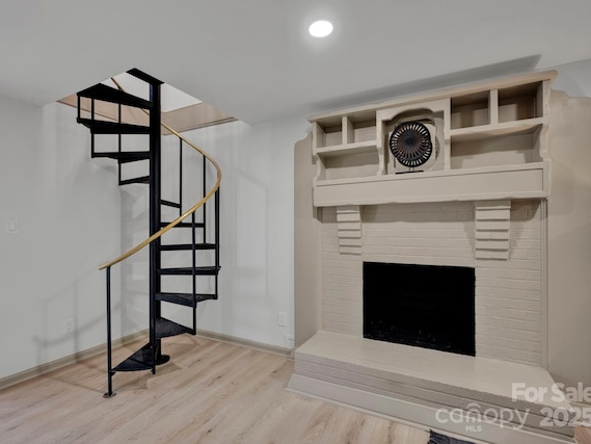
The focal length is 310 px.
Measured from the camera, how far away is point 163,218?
349 centimetres

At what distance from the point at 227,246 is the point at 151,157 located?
117cm

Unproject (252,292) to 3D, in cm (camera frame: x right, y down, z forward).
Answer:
(-43, 71, 314)

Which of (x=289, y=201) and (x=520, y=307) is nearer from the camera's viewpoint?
(x=520, y=307)

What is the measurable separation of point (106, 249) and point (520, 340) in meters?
3.56

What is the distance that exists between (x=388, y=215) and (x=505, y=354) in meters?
1.23

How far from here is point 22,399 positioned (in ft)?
7.07

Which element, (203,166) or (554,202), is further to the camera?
(203,166)

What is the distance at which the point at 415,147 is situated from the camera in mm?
2353

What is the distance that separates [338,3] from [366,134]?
128 centimetres

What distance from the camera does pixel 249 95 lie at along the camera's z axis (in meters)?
2.47

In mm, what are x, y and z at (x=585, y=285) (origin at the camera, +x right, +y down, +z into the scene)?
(1800, 393, 1998)

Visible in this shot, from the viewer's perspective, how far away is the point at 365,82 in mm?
2316

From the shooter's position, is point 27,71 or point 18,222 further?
point 18,222

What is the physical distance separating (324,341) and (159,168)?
2015 millimetres

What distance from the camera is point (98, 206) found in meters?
2.98

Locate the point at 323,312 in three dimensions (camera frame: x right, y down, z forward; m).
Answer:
(0.25, 0.80, 2.79)

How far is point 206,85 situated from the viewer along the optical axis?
2.29 m

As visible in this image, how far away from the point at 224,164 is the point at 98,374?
221cm

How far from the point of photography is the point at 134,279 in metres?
3.28

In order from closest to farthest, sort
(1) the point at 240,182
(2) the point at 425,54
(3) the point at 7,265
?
(2) the point at 425,54, (3) the point at 7,265, (1) the point at 240,182

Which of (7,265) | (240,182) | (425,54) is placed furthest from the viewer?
(240,182)

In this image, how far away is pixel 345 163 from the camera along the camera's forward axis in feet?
8.99
